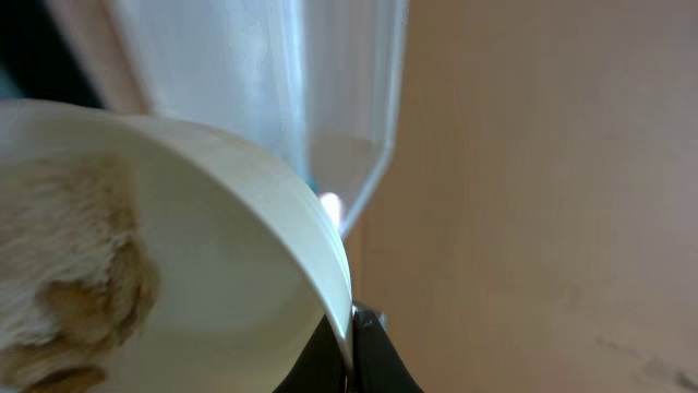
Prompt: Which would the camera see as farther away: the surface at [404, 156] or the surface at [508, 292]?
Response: The surface at [508, 292].

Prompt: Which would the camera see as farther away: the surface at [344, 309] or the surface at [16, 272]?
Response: The surface at [16, 272].

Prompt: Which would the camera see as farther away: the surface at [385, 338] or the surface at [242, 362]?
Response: The surface at [242, 362].

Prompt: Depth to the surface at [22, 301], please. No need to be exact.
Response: 0.11 metres.

